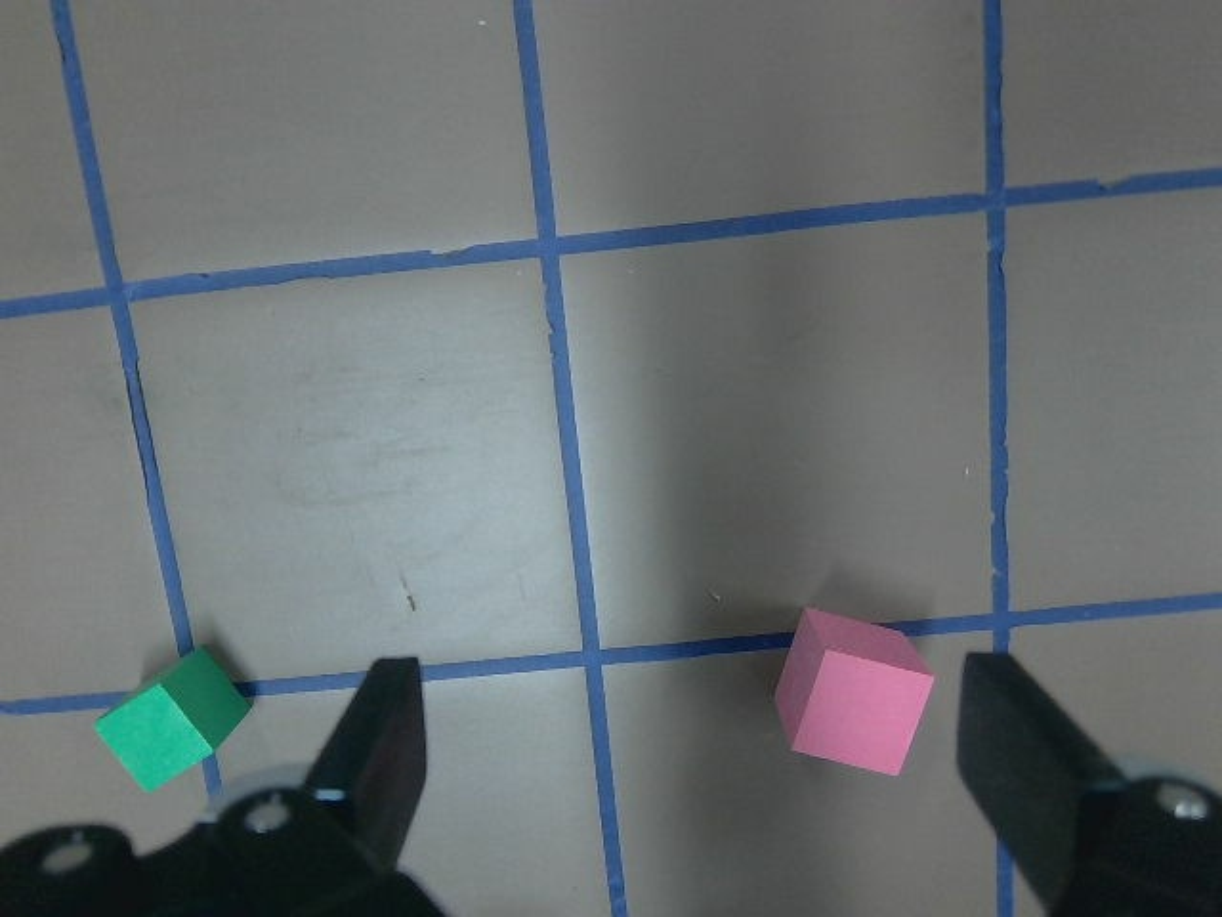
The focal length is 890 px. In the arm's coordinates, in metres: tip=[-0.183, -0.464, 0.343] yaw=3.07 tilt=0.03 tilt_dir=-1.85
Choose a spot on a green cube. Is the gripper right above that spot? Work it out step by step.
Green cube: at (174, 717)
Where the gripper would land: (657, 419)
Offset right in the picture ≈ -0.258 m
Offset up in the picture ≈ -0.150 m
Picture right, in the arm's axes = (cos(yaw), sin(yaw)) = (cos(3.07), sin(3.07)) = (-0.997, 0.072)
Picture up, in the arm's axes = (-sin(yaw), cos(yaw)) = (-0.072, -0.997)
Move = offset right · picture right + offset up · picture up = -0.258 · (-0.997, 0.072) + (-0.150) · (-0.072, -0.997) = (0.268, 0.131) m
New position = tip + move = (-0.183, -0.464) + (0.268, 0.131) = (0.085, -0.333) m
Length of the move = √(0.268² + 0.131²) = 0.298 m
Lined up (within 0.02 m)? 0.298 ≥ 0.02, so no
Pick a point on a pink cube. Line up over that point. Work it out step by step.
Pink cube: at (854, 690)
Where the gripper would land: (657, 419)
Offset right in the picture ≈ 0.099 m
Offset up in the picture ≈ -0.133 m
Picture right, in the arm's axes = (cos(yaw), sin(yaw)) = (cos(3.07), sin(3.07)) = (-0.997, 0.072)
Picture up, in the arm's axes = (-sin(yaw), cos(yaw)) = (-0.072, -0.997)
Move = offset right · picture right + offset up · picture up = 0.099 · (-0.997, 0.072) + (-0.133) · (-0.072, -0.997) = (-0.089, 0.140) m
New position = tip + move = (-0.183, -0.464) + (-0.089, 0.140) = (-0.272, -0.324) m
Length of the move = √((-0.089)² + 0.140²) = 0.166 m
Lined up before the move (within 0.02 m)? 0.166 ≥ 0.02, so no
